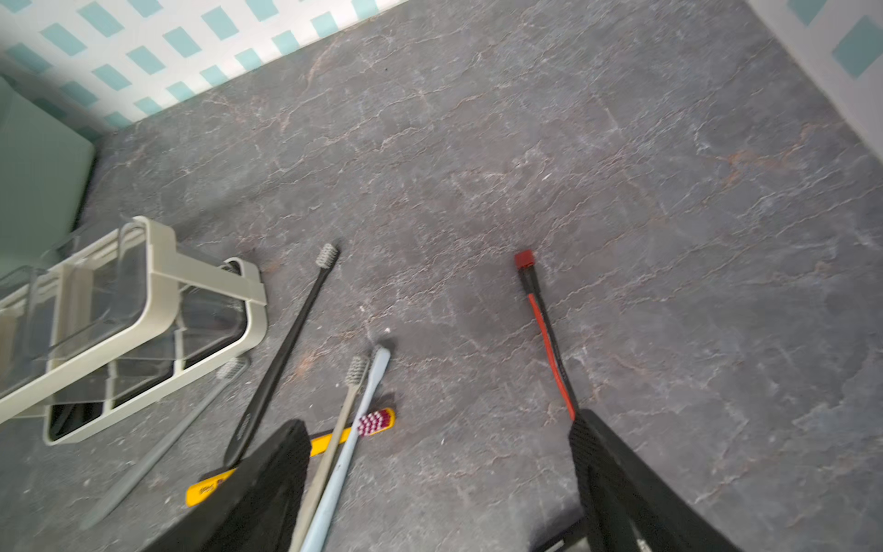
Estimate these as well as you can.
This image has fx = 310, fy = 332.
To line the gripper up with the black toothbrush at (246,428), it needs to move 15.4 centimetres left.
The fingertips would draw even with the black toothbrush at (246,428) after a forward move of 10.6 centimetres.
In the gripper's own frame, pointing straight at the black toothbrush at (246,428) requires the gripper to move down.
